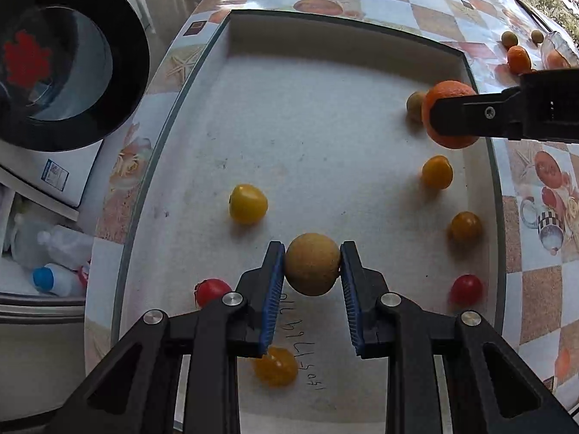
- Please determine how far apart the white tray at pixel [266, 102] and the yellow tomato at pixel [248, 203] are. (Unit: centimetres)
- 8.5 cm.
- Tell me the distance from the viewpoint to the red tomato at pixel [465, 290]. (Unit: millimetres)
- 131 mm.
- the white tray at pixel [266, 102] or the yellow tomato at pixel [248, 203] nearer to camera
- The yellow tomato.
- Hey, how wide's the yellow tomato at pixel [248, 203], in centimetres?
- 2.2 cm.
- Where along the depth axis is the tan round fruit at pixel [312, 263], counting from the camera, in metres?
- 0.104 m.
